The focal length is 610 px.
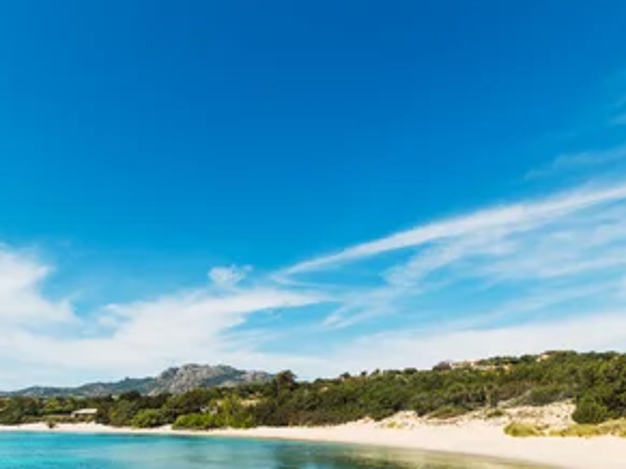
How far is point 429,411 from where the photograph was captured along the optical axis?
75007mm

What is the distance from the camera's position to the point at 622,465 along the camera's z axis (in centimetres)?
3545

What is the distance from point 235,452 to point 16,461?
62.1 feet

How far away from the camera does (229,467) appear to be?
40590mm

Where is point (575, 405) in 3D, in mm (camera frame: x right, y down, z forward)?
(24128, 16584, 64029)

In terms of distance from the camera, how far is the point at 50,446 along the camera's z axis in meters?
66.3

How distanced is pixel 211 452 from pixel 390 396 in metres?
34.0

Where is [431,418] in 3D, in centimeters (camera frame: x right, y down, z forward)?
(1259, 2116, 7288)

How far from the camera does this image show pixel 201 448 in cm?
5974

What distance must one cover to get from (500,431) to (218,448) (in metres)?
26.4

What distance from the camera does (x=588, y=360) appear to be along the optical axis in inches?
3125

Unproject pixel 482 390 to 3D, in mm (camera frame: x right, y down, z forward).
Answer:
(18647, 18275, 75255)

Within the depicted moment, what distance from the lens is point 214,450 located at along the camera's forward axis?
2227 inches

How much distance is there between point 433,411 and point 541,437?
2272cm

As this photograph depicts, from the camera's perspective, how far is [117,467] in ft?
136

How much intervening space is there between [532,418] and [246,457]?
30.8 metres

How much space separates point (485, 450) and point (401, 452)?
6154mm

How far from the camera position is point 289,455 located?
50.3 meters
